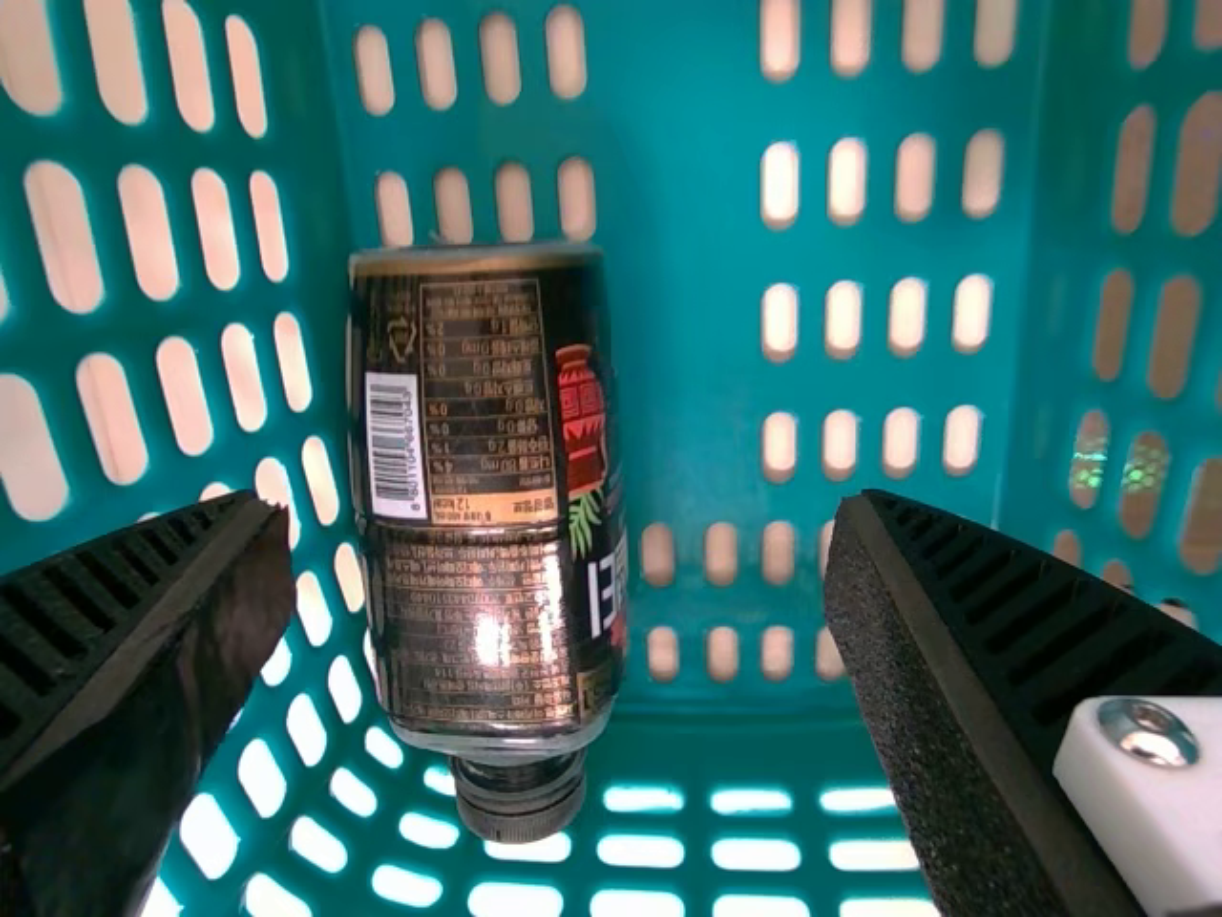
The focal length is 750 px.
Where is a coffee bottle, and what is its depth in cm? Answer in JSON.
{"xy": [487, 614], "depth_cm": 17.5}
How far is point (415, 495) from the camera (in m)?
0.17
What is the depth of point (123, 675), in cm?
7.6
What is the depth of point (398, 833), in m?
0.22
